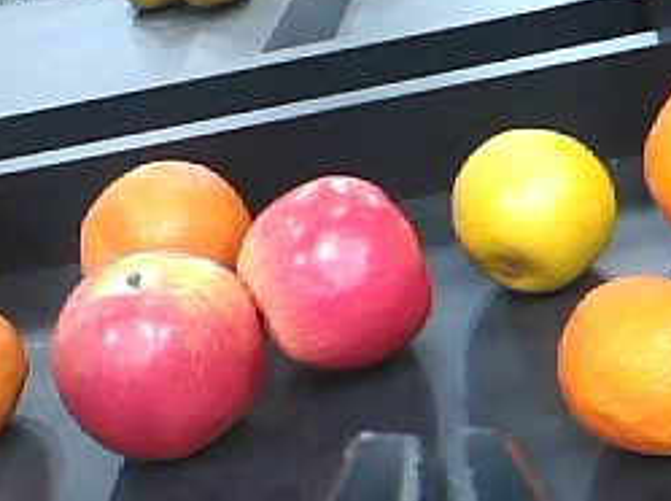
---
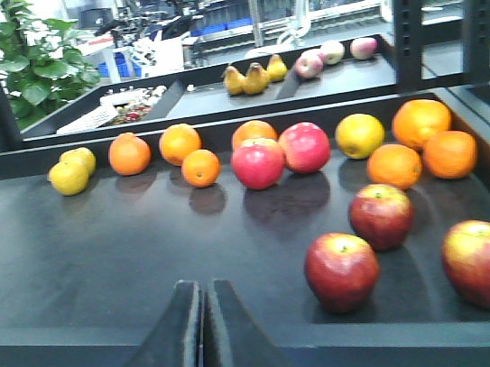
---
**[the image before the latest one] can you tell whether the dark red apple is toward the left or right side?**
left

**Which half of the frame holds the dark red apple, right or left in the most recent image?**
right

